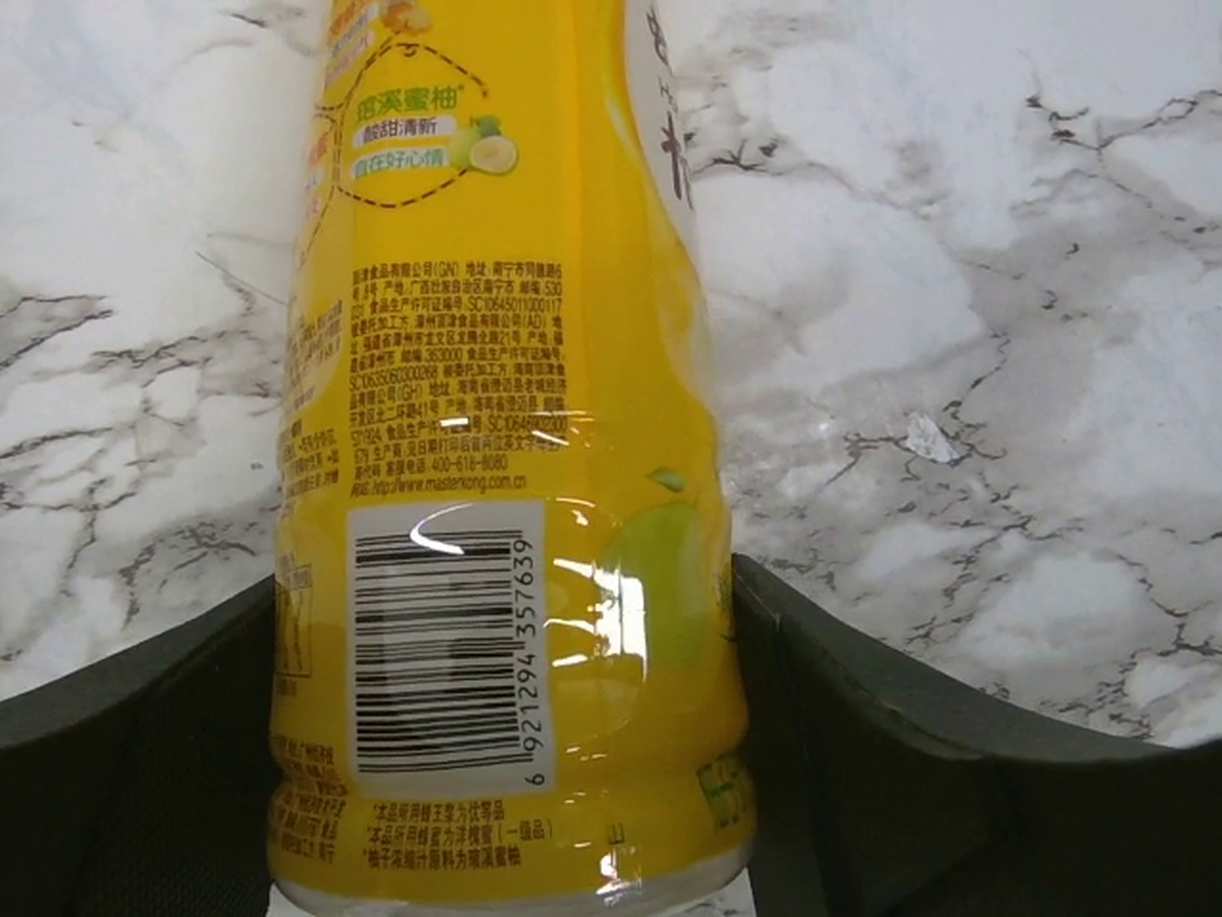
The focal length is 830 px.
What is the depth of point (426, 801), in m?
0.089
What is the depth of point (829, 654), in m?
0.097
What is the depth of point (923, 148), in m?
0.184
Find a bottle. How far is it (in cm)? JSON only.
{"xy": [508, 715], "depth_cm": 9.1}
